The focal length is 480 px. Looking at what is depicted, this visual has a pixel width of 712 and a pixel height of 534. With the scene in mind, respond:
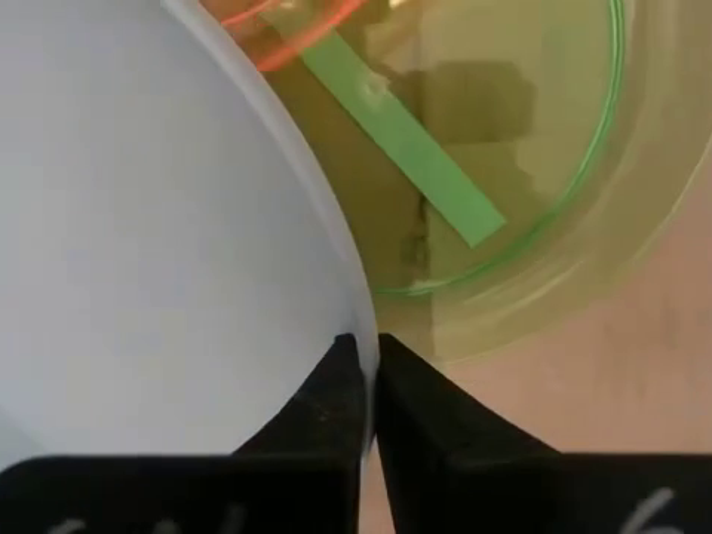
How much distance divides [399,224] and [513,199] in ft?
0.104

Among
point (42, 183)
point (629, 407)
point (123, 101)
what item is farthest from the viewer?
point (629, 407)

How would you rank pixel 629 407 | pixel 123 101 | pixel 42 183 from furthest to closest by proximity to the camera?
pixel 629 407
pixel 42 183
pixel 123 101

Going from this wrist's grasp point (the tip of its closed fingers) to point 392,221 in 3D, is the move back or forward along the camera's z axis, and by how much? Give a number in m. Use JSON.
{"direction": "forward", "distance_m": 0.033}

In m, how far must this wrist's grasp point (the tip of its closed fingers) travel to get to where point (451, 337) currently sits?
0.047

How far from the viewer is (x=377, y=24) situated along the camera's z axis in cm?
12.9

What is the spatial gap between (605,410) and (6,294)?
0.185 metres

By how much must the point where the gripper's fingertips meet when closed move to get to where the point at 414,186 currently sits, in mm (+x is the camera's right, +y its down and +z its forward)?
(13, -42, 29)

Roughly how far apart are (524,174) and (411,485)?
0.089 meters

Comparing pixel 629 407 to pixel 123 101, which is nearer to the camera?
pixel 123 101

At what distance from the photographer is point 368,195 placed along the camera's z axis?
5.56 inches

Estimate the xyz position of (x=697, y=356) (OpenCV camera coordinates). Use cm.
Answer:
(9.3, 2.5, 13.7)

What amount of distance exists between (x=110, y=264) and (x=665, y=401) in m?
0.162

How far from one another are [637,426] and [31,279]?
7.30 inches

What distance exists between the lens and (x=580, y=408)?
148 mm

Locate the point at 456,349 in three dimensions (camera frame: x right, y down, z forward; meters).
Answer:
(0.030, 0.025, 0.150)

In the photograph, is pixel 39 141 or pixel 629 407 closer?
pixel 39 141

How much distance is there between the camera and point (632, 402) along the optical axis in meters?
0.144

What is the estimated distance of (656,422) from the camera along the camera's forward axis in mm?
144

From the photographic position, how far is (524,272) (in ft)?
0.457

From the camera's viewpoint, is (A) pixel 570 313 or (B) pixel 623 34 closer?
(B) pixel 623 34

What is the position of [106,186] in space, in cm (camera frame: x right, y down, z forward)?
(-6.3, -2.0, 11.8)

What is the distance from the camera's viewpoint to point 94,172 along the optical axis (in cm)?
11.6

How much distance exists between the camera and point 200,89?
91 millimetres

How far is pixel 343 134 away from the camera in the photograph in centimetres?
13.8

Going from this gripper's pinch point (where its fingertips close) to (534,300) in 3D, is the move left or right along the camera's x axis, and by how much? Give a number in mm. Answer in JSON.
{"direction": "right", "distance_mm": 47}

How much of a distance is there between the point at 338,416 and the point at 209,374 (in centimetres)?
7.4
